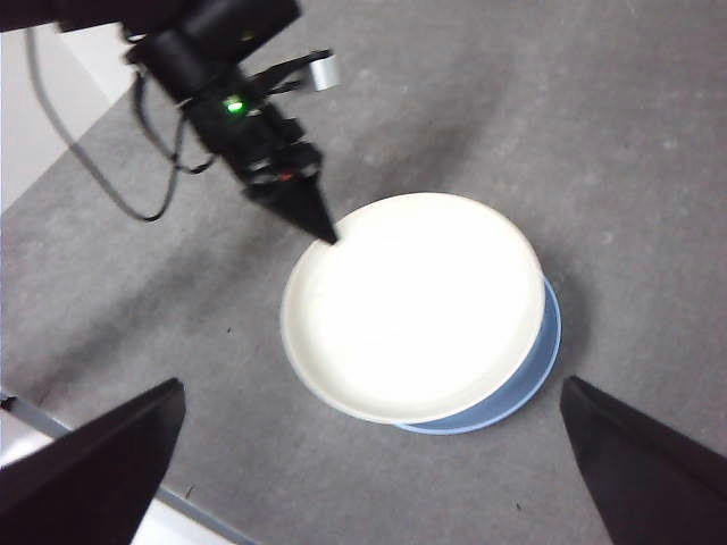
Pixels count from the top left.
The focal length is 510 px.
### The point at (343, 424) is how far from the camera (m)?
About 0.442 metres

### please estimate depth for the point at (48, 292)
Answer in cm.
About 63.1 centimetres

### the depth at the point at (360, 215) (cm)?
About 42.5 centimetres

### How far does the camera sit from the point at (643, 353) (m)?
About 0.413 metres

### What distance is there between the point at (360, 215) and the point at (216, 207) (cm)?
About 28.8 centimetres

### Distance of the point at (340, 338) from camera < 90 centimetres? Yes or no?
Yes

